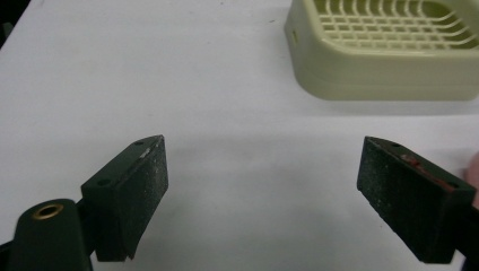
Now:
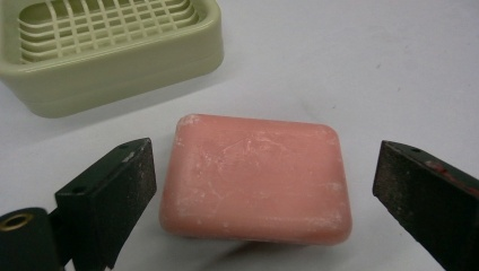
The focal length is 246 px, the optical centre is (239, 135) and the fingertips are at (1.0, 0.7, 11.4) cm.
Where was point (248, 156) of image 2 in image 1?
out of view
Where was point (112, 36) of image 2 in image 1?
[387, 40]
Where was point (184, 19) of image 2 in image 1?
[454, 42]
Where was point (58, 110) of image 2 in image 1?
[336, 93]
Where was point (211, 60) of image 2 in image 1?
[473, 89]
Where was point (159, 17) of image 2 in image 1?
[429, 34]
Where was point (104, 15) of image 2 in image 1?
[373, 19]
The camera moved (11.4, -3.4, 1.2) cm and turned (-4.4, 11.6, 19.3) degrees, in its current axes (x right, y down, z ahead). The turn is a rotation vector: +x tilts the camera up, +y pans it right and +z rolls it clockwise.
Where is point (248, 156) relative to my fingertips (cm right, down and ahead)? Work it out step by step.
Match in image 1: out of view, so can't triangulate
Estimated depth: about 10.4 cm
Right of the camera = (x - centre x) * depth / focal length = (248 - 239) * 10.4 / 246 = 0.4 cm
Down from the camera = (y - centre y) * depth / focal length = (156 - 135) * 10.4 / 246 = 0.9 cm
From the fingertips = (right, down, depth) - fingertips = (0.4, 0.9, 10.4) - (1.0, 0.7, 11.4) = (-0.6, 0.2, -1.0) cm
Is that point where the fingertips would close? yes
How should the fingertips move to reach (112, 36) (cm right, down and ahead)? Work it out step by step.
Match in image 1: (387, 40)
Lens distortion: small
Corrected for the turn = (387, 40) rotated by (4.4, -11.6, -19.3) degrees = (291, -8)
Parallax in x = 291 - 112 = 179 px
Pixels from centre = 291 - 239 = 52 px
Depth = (focal length * move right - pixels from centre * move ahead) / parallax = (246 * 11.4 - 52 * 1.2) / 179 = (2804.4 - 62.4) / 179 = 2742 / 179 = 15.3 cm
Right of the camera = (x - centre x) * depth / focal length = (112 - 239) * 15.3 / 246 = -7.9 cm
Down from the camera = (y - centre y) * depth / focal length = (36 - 135) * 15.3 / 246 = -6.2 cm
From the fingertips = (right, down, depth) - fingertips = (-7.9, -6.2, 15.3) - (1.0, 0.7, 11.4) = (-8.9, -6.9, 3.9) cm
Is that point where the fingertips would close? no
